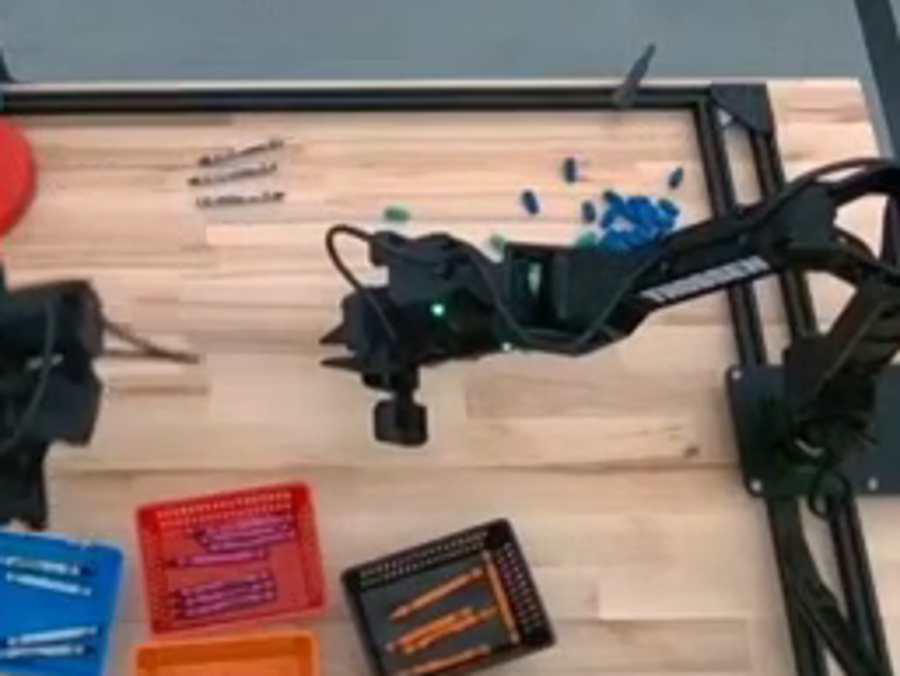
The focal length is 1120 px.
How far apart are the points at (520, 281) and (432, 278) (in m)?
0.072
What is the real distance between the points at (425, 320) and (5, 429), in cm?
34.2
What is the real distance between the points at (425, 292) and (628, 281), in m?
0.144
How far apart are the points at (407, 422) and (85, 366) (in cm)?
26.5
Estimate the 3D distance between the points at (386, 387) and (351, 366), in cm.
4.2
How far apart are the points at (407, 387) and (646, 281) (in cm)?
23.4
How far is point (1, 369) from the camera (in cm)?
83.4
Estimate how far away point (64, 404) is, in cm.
84.0
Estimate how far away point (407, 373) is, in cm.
94.2
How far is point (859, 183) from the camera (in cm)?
71.5
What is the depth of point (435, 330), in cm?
90.2
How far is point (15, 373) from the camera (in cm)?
85.2
